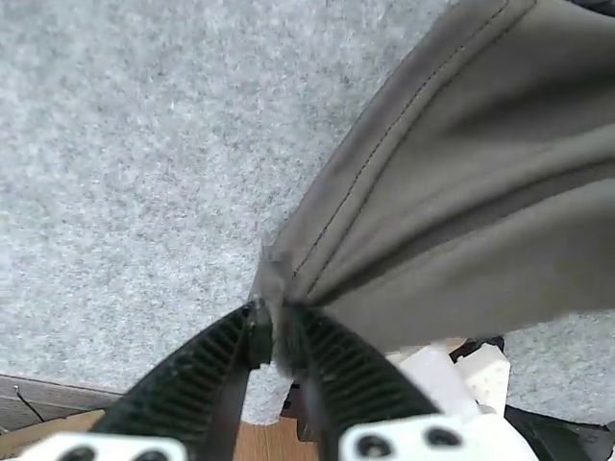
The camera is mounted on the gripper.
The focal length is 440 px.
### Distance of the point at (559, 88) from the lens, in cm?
About 17.2 cm

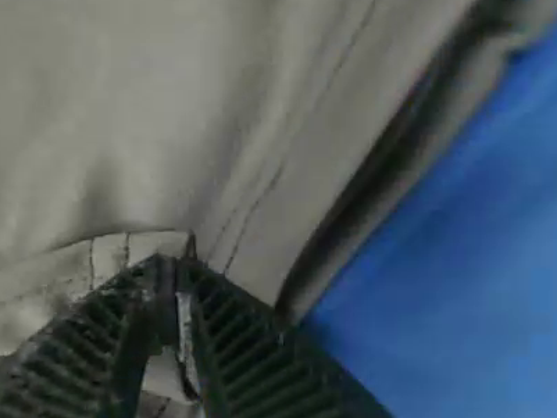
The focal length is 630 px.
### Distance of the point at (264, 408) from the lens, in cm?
About 9.3 cm

